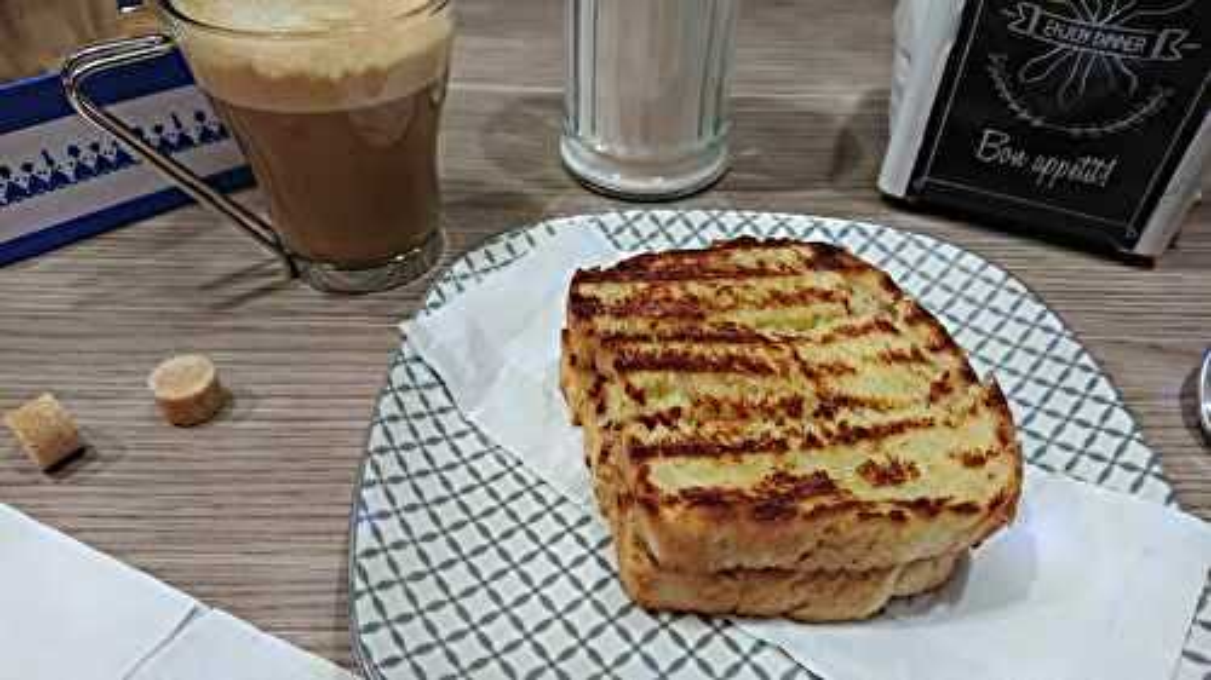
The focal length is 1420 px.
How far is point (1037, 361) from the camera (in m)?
0.455
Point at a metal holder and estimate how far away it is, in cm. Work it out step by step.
Pixel: (144, 148)
Opposite edges: (81, 49), (291, 277)
Apparent span = √((291 − 81)² + (277 − 49)²) = 310 px
Physical span ≈ 10.0 cm
Distance from the camera = focal length × physical span ÷ apparent span = 1420 × 10.0 ÷ 310 = 45.8 cm
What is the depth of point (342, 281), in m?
0.500
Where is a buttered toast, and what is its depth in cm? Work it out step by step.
Pixel: (781, 415)
Opposite edges: (563, 352), (1018, 492)
Apparent span = √((1018 − 563)² + (492 − 352)²) = 476 px
Physical span ≈ 13.8 cm
Distance from the camera = focal length × physical span ÷ apparent span = 1420 × 13.8 ÷ 476 = 41.2 cm
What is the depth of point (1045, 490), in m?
0.416
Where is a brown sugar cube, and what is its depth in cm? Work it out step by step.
Pixel: (187, 390)
Opposite edges: (163, 364), (211, 417)
Apparent span = √((211 − 163)² + (417 − 364)²) = 72 px
Physical span ≈ 2.3 cm
Distance from the camera = focal length × physical span ÷ apparent span = 1420 × 2.3 ÷ 72 = 45.4 cm
